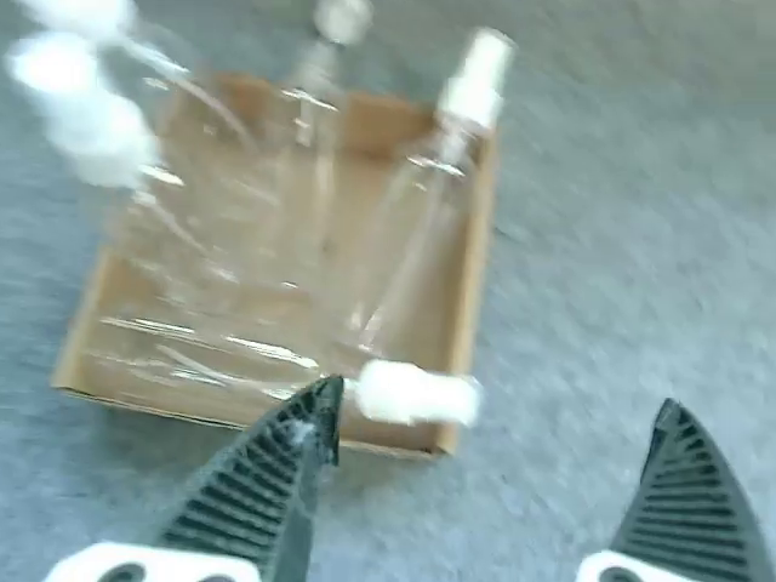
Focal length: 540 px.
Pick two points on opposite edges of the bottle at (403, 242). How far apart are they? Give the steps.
True span: about 16.6 cm
Endpoints: (349, 372), (493, 30)
Apparent span = sqrt((493 - 349)^2 + (372 - 30)^2) = 371 px
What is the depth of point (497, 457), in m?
0.24
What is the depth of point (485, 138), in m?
0.25
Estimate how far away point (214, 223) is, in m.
0.27
